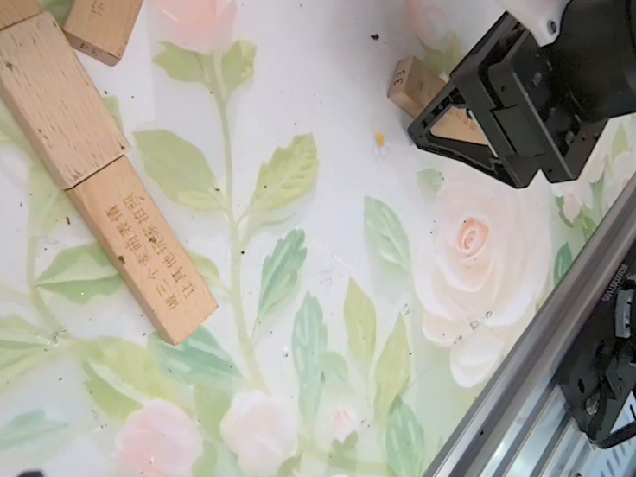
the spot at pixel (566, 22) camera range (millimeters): 260
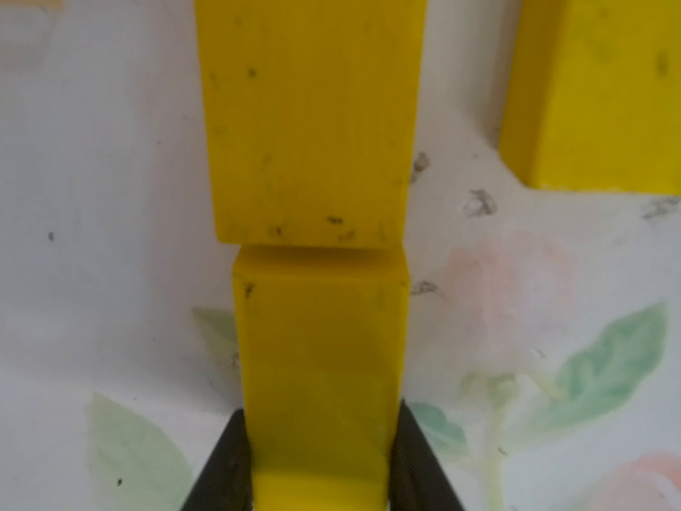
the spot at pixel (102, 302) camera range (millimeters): 90
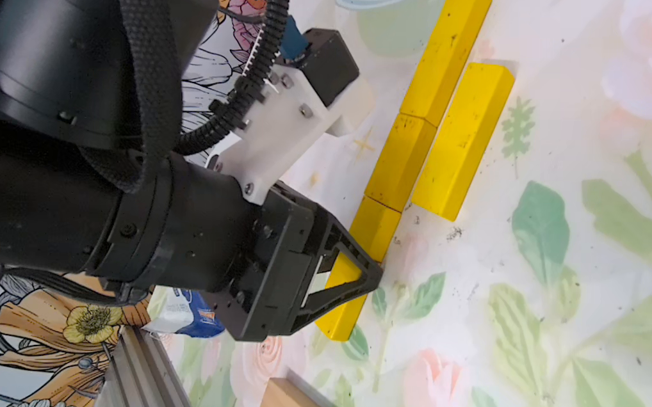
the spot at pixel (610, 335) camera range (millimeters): 164
